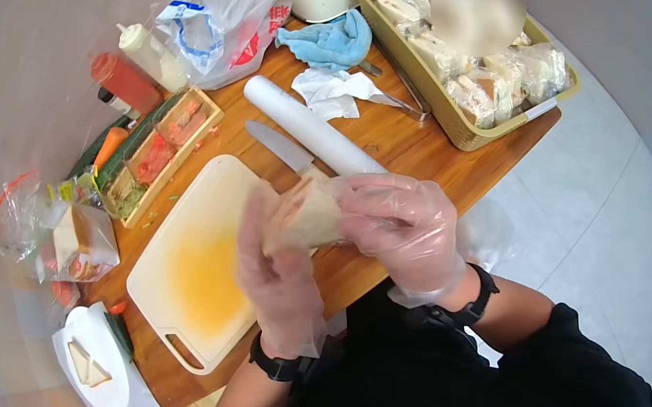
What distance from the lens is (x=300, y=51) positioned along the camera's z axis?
41.9 cm

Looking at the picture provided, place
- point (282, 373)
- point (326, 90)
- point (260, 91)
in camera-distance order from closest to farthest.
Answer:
point (282, 373) → point (326, 90) → point (260, 91)

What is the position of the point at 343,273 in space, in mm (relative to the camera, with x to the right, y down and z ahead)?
(25, 100, 416)

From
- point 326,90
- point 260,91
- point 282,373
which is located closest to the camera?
point 282,373

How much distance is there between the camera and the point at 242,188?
457 mm

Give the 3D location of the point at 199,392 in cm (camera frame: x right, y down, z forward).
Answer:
(-22.6, 33.0, 41.1)

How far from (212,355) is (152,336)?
0.14m

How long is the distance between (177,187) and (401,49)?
441mm

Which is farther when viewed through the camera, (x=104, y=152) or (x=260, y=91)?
(x=104, y=152)

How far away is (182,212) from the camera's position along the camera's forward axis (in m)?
0.47

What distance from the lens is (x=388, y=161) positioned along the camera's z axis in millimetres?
435

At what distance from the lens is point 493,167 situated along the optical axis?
40.9cm

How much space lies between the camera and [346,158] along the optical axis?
41.3 cm

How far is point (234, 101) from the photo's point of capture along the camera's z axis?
50.9 cm

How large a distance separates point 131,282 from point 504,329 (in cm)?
61.2

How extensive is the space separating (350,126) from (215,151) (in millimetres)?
238

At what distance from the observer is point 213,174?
1.548 feet

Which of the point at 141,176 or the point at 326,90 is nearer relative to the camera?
the point at 326,90

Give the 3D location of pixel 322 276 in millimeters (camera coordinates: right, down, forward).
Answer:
(-6, 104, 418)

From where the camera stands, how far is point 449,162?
0.42 meters

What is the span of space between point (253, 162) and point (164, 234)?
20.8cm

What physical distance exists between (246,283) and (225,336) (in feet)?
0.81

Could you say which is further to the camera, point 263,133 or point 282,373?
point 263,133
